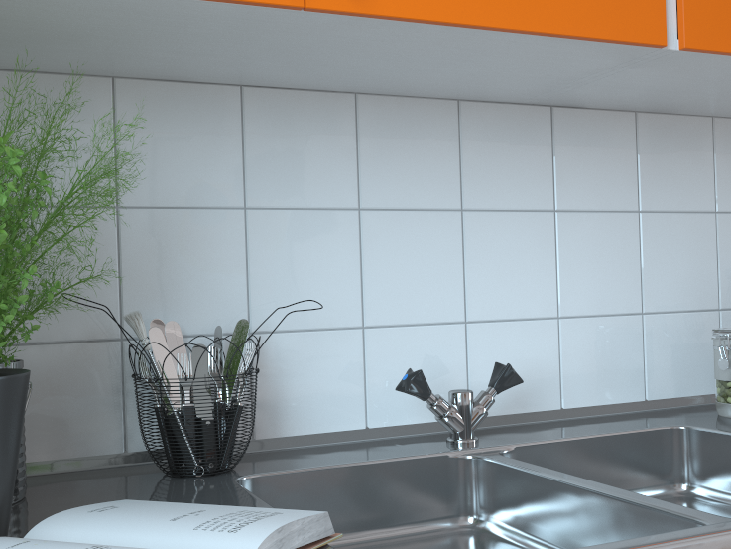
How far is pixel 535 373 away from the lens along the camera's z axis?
1.52 metres

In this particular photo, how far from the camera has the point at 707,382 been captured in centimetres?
167

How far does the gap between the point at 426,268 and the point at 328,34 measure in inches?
18.7

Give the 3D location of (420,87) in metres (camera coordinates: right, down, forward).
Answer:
(0.09, -0.29, 1.38)

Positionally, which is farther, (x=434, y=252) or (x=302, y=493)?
(x=434, y=252)

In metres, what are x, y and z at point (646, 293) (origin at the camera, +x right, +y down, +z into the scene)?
(0.52, 0.03, 1.62)

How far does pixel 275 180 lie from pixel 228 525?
71cm

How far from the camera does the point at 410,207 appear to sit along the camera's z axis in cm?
143

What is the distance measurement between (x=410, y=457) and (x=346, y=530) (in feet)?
0.44

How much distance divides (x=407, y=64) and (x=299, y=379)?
1.62 feet

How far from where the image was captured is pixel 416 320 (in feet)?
4.69

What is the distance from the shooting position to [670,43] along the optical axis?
47.7 inches

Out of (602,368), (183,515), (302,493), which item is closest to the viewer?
(183,515)

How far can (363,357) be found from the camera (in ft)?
4.56

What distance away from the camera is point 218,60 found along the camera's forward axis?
118 cm

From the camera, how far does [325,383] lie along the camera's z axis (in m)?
1.36

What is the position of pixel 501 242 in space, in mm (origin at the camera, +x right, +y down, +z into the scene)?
(231, -54, 1499)

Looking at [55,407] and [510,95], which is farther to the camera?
[510,95]

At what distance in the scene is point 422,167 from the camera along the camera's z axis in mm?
1443

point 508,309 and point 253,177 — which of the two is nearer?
point 253,177

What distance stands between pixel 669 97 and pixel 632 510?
83 centimetres

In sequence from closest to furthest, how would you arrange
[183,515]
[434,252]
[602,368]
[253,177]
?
1. [183,515]
2. [253,177]
3. [434,252]
4. [602,368]

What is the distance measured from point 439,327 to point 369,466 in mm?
324
